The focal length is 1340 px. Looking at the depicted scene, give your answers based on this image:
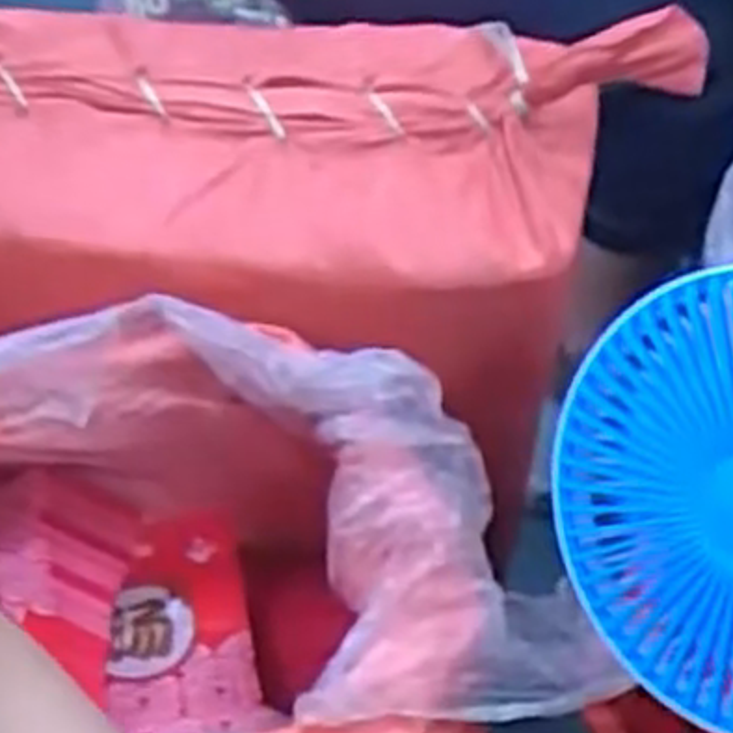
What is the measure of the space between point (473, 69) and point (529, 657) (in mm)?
294

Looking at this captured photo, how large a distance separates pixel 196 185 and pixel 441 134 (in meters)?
0.122

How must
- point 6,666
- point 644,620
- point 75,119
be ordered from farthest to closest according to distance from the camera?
1. point 75,119
2. point 644,620
3. point 6,666

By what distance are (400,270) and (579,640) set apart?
18.5 centimetres

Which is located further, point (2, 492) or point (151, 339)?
point (2, 492)

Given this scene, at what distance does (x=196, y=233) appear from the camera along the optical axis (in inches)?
24.53

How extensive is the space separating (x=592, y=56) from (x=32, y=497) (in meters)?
0.366

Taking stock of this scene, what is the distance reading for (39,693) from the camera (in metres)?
0.391

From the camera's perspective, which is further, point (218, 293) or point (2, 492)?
point (2, 492)

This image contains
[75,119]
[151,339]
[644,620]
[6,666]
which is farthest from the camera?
[75,119]

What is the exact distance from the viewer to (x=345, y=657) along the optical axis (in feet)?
1.780

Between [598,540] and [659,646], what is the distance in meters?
0.044

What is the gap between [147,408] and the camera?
62.2cm

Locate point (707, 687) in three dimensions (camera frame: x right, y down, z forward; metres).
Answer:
(0.123, 0.116, 0.497)

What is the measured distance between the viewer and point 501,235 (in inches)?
24.56

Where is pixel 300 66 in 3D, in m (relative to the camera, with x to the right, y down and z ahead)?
(-0.034, -0.154, 0.684)

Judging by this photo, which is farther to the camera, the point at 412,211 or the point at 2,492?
the point at 2,492

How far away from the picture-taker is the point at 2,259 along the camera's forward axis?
2.067ft

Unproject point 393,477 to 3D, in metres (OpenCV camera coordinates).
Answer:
(0.011, 0.047, 0.577)

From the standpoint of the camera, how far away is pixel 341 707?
53.7 centimetres

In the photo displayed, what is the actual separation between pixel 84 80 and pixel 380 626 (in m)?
0.313

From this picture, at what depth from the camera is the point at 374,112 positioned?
656mm

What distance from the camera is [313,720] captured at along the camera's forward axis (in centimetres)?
53.8
